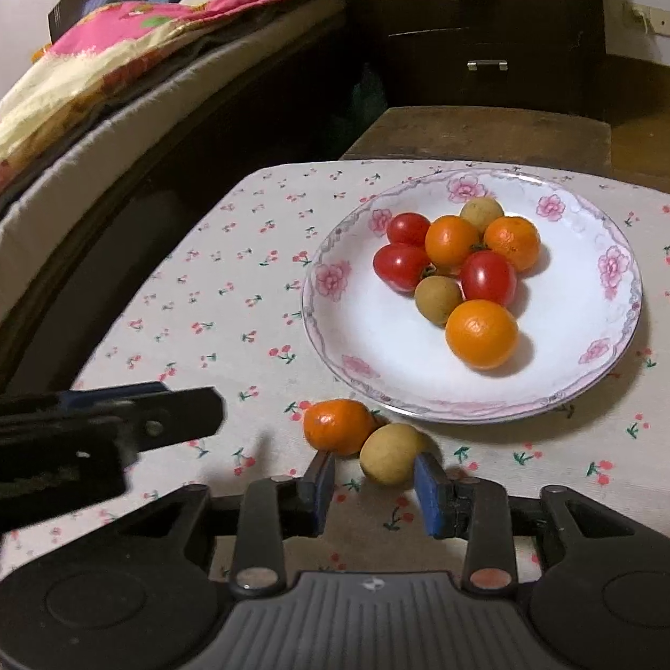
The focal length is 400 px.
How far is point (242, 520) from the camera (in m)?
0.075
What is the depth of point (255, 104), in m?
0.495
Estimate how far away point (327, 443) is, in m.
0.183
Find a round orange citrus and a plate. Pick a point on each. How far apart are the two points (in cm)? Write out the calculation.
Round orange citrus: at (338, 427), depth ≈ 18.0 cm
Plate: at (575, 307), depth ≈ 19.9 cm
Difference in the image plane ≈ 14.2 cm
Depth difference = 19.9 - 18.0 = 1.9 cm
Distance = √(difference in the image plane² + depth difference²) = √(14.2² + 1.9²) = 14.3 cm
